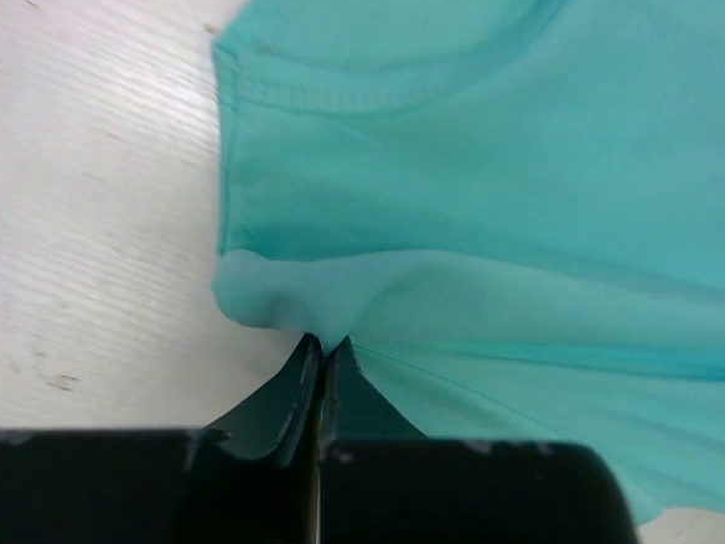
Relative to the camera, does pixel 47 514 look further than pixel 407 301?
No

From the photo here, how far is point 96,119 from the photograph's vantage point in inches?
6.04

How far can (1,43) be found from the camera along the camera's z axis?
0.474ft

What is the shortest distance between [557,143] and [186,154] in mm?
132

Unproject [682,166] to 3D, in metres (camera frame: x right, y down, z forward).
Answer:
(0.124, -0.041, 0.193)

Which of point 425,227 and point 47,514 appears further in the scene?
point 425,227

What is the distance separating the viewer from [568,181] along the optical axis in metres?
0.19

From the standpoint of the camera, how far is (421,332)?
0.603 ft

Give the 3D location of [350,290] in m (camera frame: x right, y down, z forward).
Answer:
(-0.004, 0.007, 0.171)

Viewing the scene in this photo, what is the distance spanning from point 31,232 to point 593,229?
0.660 feet

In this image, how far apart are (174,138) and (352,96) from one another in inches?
2.39

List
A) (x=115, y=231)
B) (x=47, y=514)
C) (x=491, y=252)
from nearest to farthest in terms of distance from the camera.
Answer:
(x=47, y=514), (x=115, y=231), (x=491, y=252)

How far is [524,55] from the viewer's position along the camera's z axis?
0.17 meters

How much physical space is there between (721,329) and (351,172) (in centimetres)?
16.7

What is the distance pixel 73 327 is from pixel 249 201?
0.246ft

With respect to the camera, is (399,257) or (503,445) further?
(399,257)

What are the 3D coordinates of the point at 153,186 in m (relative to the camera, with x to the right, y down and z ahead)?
(-0.070, -0.029, 0.161)

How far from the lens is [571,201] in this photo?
188 mm

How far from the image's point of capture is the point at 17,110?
0.15m

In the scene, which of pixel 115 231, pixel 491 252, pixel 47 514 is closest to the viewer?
pixel 47 514

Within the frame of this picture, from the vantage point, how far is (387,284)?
17.5cm

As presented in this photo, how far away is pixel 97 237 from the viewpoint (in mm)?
160

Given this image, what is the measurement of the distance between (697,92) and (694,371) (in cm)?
11.4
